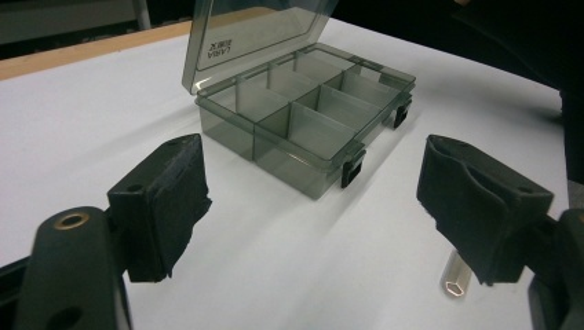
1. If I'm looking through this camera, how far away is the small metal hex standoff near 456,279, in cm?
approx. 18.7cm
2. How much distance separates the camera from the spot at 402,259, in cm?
approx. 19.8cm
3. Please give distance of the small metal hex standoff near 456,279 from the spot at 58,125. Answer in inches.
approx. 13.3in
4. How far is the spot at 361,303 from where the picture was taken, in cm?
approx. 17.2cm
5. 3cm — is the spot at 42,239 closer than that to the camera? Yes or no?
no
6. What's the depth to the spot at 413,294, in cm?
approx. 17.9cm
